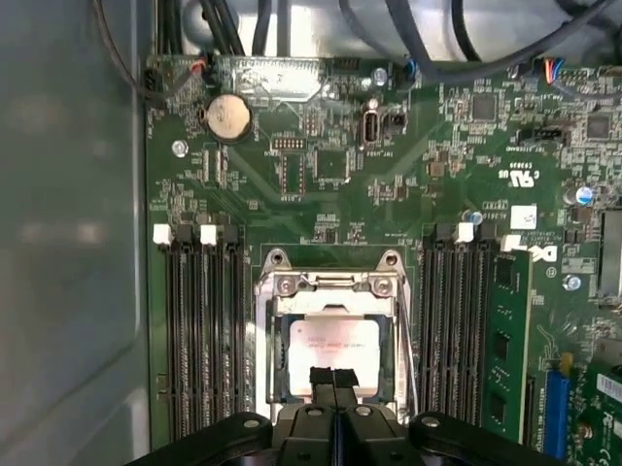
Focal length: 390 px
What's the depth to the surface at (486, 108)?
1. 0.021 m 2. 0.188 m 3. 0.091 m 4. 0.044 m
2
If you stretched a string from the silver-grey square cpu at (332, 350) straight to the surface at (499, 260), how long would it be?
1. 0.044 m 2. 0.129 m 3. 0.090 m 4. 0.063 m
3
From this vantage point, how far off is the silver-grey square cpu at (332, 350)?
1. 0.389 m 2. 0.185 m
2
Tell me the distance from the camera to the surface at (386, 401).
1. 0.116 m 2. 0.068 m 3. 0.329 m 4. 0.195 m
4
